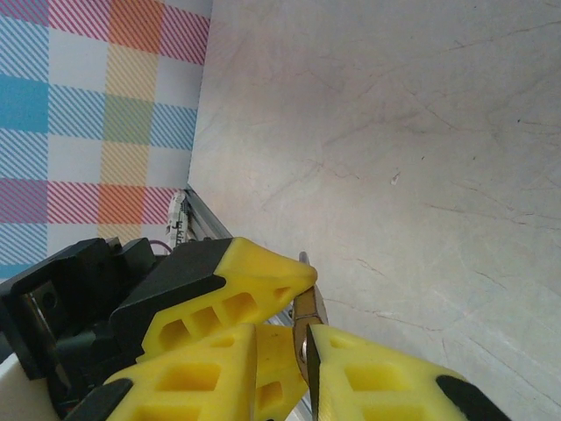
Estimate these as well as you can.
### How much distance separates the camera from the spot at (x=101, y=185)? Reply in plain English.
Estimated at 680 millimeters.

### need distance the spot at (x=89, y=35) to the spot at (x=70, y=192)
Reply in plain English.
About 285 millimeters.

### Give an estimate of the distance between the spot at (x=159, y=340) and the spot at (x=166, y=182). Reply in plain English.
665 millimeters

